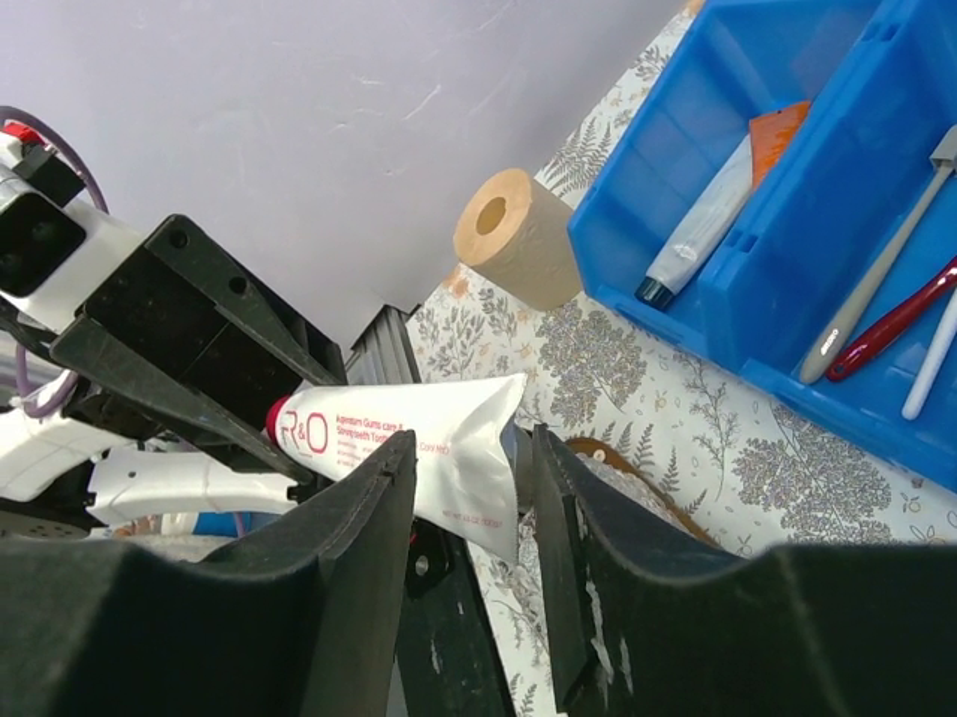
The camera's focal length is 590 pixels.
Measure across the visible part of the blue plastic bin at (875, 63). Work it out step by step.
Physical size ~ 21.1 cm
Edges: (573, 244), (882, 244)
Size in pixels = 882 - 573 = 309 px
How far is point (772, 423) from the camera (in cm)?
40.6
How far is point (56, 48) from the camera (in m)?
0.56
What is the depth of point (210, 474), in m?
0.55
